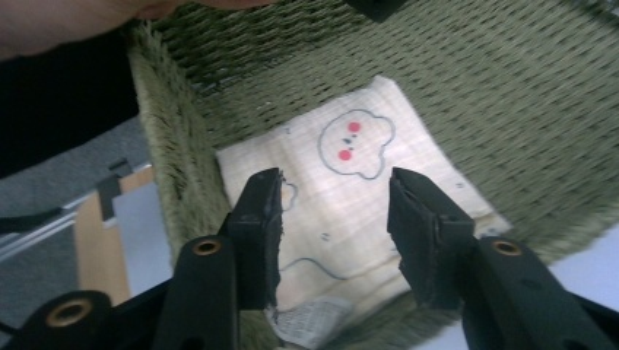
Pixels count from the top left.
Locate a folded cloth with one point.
column 351, row 197

